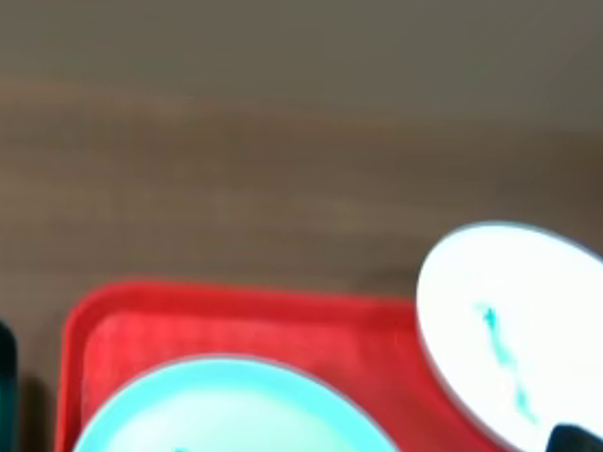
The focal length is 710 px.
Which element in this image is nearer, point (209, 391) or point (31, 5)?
point (209, 391)

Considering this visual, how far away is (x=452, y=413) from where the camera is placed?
0.456 meters

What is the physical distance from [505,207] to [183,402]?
37.3 cm

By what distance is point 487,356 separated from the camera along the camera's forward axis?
1.582 feet

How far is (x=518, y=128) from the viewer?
2.522 feet

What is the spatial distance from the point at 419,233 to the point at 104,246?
25.3 centimetres

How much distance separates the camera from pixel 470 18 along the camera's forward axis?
0.668 m

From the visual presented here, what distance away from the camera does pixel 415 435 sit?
43.5cm

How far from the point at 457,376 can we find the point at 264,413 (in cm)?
12.1

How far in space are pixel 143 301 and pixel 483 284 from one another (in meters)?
0.237

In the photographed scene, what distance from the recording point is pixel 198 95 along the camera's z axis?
648 millimetres

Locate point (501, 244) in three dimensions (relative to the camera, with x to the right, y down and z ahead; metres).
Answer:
(0.138, 0.013, 0.535)

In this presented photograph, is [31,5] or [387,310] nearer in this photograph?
[387,310]

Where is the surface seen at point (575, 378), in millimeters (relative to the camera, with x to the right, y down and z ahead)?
(175, 99, 499)

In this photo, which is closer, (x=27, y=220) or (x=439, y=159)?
(x=27, y=220)

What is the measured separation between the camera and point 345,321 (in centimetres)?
48.3

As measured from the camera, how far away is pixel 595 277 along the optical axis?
0.540 meters

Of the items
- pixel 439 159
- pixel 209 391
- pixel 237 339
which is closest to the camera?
pixel 209 391

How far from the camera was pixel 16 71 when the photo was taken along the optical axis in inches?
23.06

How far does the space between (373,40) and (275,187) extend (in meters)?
0.180

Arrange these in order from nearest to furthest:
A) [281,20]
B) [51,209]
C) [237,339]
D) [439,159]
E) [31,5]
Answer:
[237,339] < [51,209] < [31,5] < [281,20] < [439,159]

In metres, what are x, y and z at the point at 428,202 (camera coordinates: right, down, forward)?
(0.103, -0.020, 0.623)

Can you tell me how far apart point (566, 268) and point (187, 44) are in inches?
13.73
